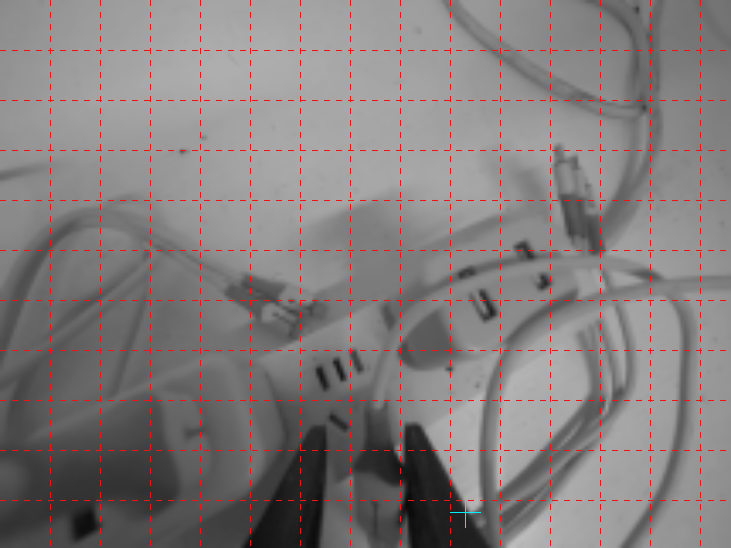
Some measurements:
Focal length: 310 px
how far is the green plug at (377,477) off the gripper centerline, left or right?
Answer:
right: 0.3cm
